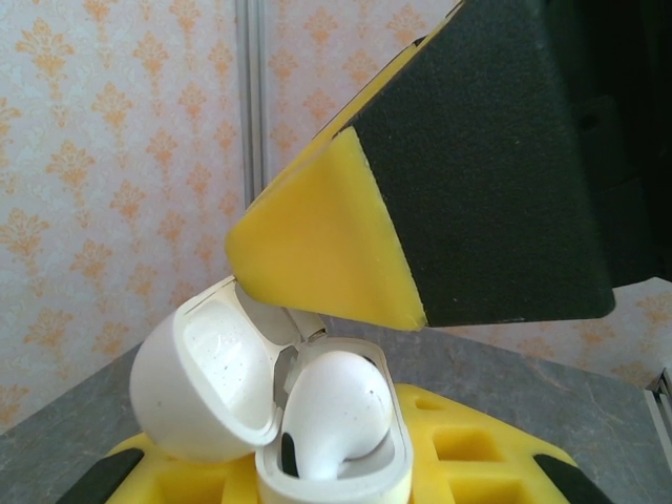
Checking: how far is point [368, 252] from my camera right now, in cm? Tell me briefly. About 6.6 cm from the camera.
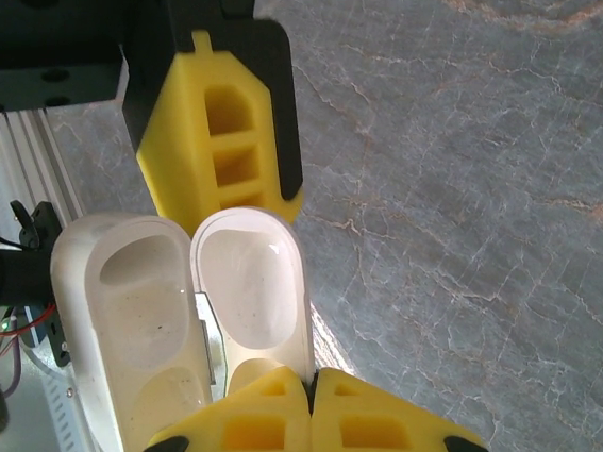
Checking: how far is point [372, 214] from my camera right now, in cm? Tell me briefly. About 28.4 cm from the camera.
